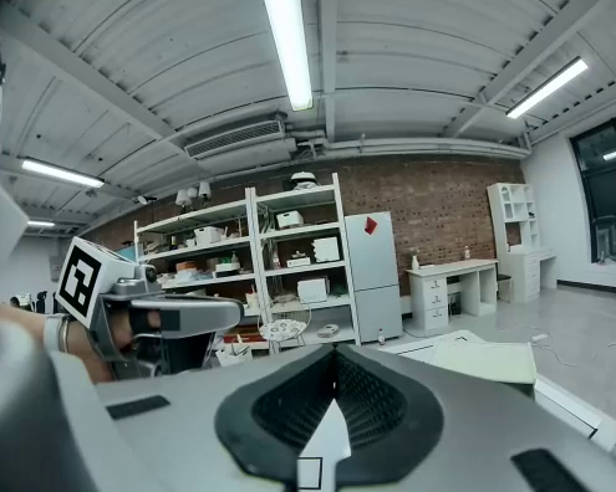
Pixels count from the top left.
What's the distance from my viewpoint to the point at (290, 280)? A rough figure will do. Write numbers in words.
Answer:
Two hundred sixty-eight centimetres.
Is the point at (488, 172) or is the box at (482, 362) the farther one from the camera?
Answer:
The point at (488, 172).
Tell me how far into the scene the point at (508, 210) sits, measured from the camera. A rough figure will do. Write numbers in words.
Answer:
Two hundred four centimetres.
in the picture how much farther away the point at (247, 224) is than the point at (362, 329)
A rough figure will do. Write numbers in words.
Answer:
Seventy-three centimetres.
Is the point at (350, 139) at less than 700 centimetres from the camera? Reply YES or NO.
Answer:
YES.
Give the depth of the point at (377, 102) relative to the camera. A rough figure will do. Write numbers in words.
Answer:
One hundred ninety-four centimetres.
